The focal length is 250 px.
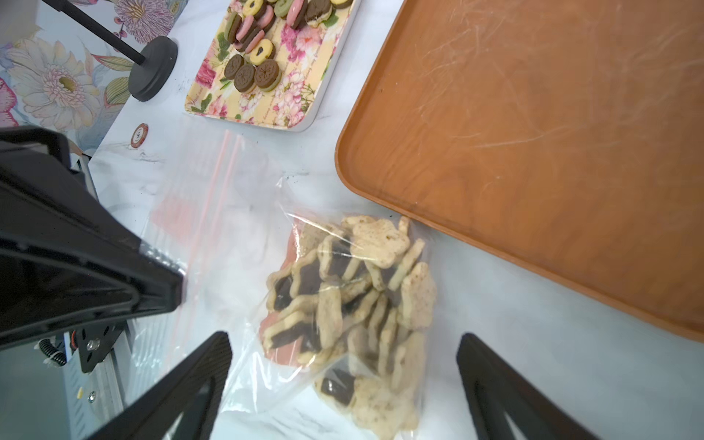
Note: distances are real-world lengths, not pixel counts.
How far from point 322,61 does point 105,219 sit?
0.210 meters

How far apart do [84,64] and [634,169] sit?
2.356ft

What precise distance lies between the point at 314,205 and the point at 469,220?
0.374ft

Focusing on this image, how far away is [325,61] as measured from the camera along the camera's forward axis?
0.237 metres

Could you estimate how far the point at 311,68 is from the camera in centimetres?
24.4

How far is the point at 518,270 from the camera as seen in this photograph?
13.1cm

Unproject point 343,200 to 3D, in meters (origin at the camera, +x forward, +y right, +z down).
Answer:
(0.190, -0.001, -0.007)

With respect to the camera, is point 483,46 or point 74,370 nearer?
point 483,46

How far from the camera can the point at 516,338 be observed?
12.4 cm

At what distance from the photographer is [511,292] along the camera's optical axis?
12.9 cm

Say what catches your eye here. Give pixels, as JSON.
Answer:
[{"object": "emptied bag", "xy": [214, 190]}]

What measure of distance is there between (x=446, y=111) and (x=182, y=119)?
345 mm

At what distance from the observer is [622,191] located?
11.8 centimetres

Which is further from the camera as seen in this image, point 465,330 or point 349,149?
point 349,149

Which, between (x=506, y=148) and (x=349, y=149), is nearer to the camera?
(x=506, y=148)

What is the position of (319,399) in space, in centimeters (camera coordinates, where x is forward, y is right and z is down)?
(15.9, -1.6, 11.4)

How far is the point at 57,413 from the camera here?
0.930ft

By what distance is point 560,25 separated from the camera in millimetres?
150
